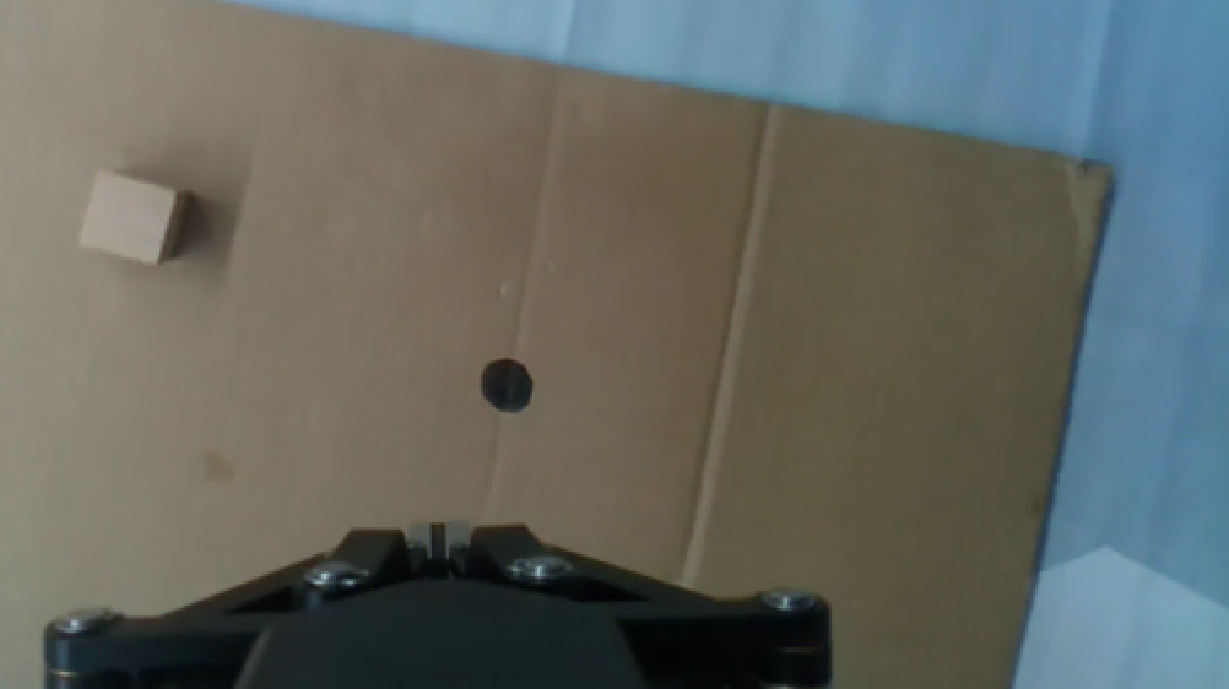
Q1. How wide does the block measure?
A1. Maybe 35 mm.

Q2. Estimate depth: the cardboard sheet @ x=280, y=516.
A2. Estimated at 451 mm.

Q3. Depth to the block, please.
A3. Roughly 427 mm.

